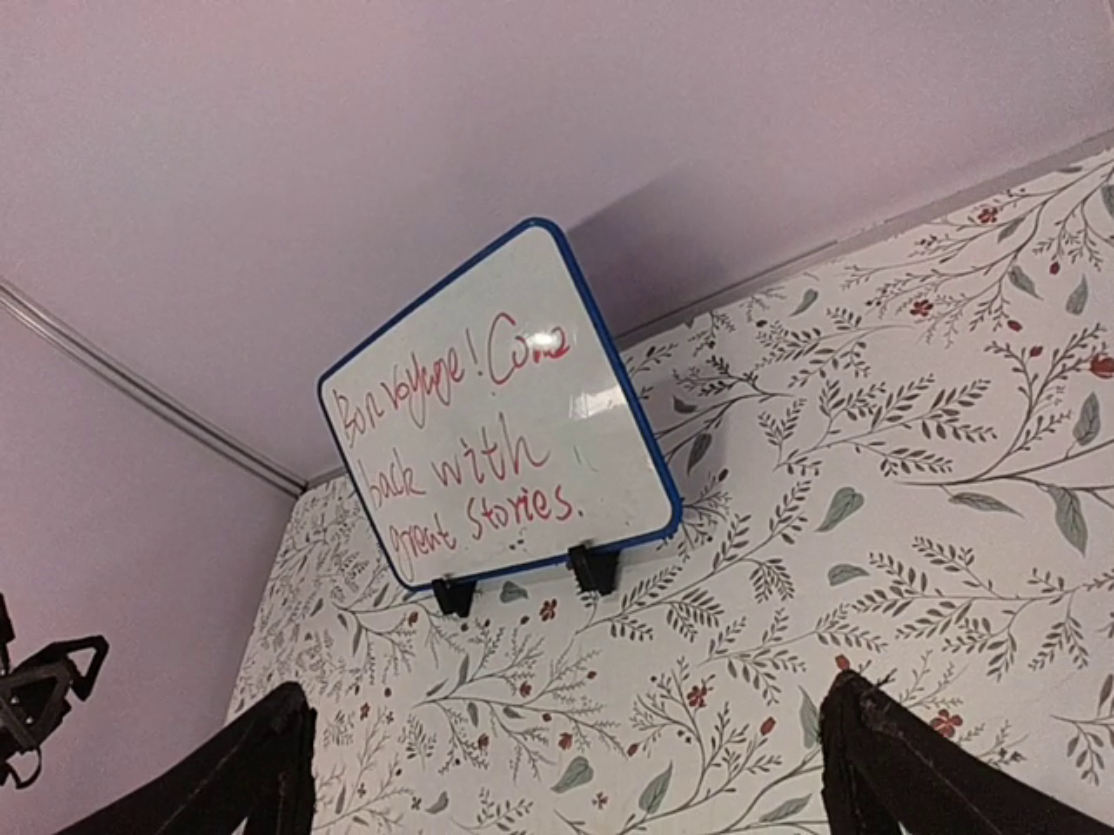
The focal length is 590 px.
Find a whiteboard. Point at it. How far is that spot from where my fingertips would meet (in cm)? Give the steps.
Where the fingertips would meet: pixel (567, 717), depth ~ 9.3 cm
Whiteboard: pixel (496, 444), depth ~ 40.5 cm
Ahead = object depth - fingertip depth = 40.5 - 9.3 = 31.2 cm
Right of the fingertips ~ -4.4 cm
Down from the fingertips ~ -3.2 cm
Straight-line distance = sqrt(ahead**2 + right**2 + down**2) = sqrt(31.2**2 + (-4.4)**2 + (-3.2)**2) = 31.7 cm
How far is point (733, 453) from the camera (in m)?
0.378
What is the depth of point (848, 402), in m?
0.334
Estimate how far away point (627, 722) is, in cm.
31.9
